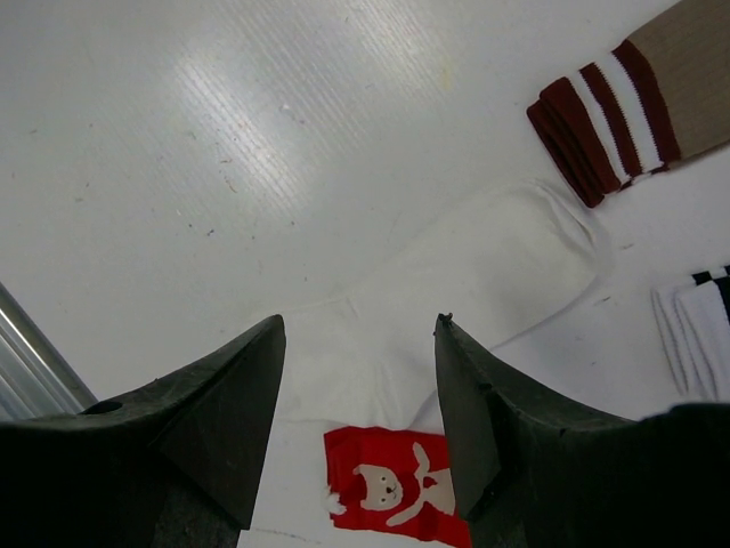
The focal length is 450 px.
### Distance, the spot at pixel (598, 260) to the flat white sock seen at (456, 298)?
91 millimetres

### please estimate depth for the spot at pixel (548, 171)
274 millimetres

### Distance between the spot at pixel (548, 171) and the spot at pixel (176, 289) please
274 millimetres

